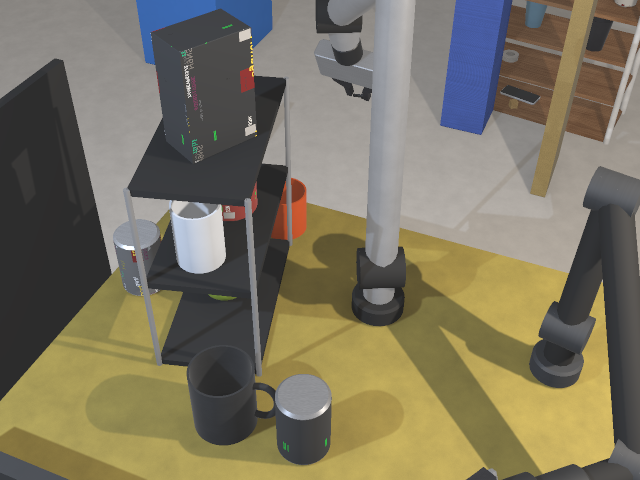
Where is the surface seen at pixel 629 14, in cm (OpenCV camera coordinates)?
(99.7, -72.7, 260.0)

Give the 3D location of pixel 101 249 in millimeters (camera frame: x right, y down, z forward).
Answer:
(-503, 22, 1858)

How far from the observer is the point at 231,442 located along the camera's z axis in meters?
1.113

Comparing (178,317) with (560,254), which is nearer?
(178,317)

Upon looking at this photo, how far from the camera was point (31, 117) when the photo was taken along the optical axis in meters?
1.509

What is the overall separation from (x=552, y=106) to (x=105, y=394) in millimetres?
1709

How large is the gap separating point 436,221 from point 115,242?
1439 millimetres

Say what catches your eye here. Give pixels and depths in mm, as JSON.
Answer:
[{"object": "can", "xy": [303, 418], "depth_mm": 1021}, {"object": "mug", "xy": [198, 235], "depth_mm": 1076}]

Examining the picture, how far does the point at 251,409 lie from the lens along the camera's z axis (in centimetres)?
110.1

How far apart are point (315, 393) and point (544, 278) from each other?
0.520 m

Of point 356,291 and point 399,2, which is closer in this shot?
point 399,2

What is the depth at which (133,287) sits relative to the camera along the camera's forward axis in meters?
1.313

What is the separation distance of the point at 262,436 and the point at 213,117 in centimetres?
44.6

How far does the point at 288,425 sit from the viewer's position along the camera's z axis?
1037 millimetres

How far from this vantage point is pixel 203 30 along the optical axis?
97.6cm

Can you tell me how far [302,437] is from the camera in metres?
1.046

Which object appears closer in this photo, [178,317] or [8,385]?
[178,317]

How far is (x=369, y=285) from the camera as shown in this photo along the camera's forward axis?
1.232 m
